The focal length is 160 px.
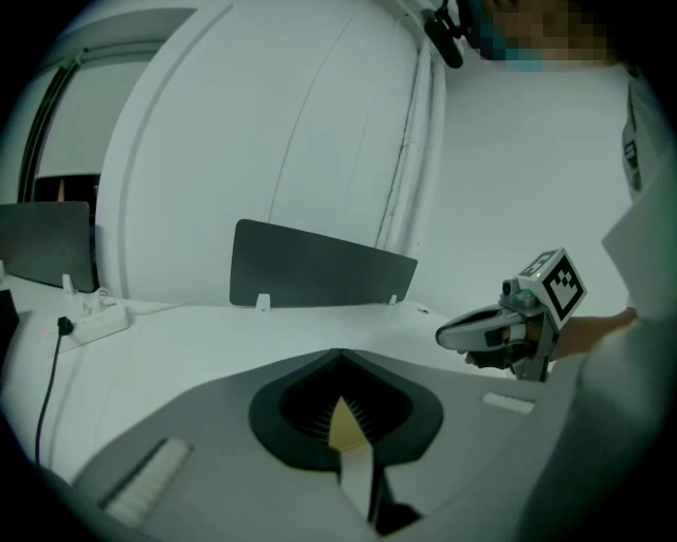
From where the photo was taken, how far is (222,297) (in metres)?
0.458

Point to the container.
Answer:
[413, 426]

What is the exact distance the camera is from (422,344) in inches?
19.08

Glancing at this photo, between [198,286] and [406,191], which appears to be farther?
[406,191]

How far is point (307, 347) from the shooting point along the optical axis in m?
0.354

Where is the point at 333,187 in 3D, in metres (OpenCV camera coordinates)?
(-0.018, -0.314, 0.565)

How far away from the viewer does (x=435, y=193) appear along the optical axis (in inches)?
32.30

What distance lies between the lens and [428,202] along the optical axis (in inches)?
30.60

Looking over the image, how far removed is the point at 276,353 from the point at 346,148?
713 mm

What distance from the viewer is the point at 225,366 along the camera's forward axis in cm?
23.1

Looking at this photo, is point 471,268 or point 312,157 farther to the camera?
point 471,268

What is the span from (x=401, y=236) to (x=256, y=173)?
735 millimetres

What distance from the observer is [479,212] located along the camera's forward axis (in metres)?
0.682

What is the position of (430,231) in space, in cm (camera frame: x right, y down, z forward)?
(53.9, -23.2, 85.4)

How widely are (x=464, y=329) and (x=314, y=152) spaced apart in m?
0.629

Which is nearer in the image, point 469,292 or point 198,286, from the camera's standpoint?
point 198,286

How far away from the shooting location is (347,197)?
23.98 inches

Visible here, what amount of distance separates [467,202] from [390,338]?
0.857 meters
